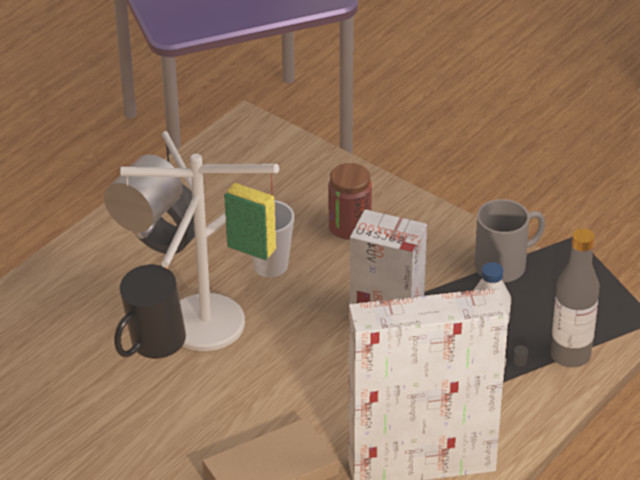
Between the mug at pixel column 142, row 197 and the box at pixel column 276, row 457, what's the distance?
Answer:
0.41 m
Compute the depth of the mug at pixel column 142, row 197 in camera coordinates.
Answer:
2.80 m
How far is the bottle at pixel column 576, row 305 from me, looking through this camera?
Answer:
2.85 m
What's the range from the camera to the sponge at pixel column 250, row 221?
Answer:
2.77 m
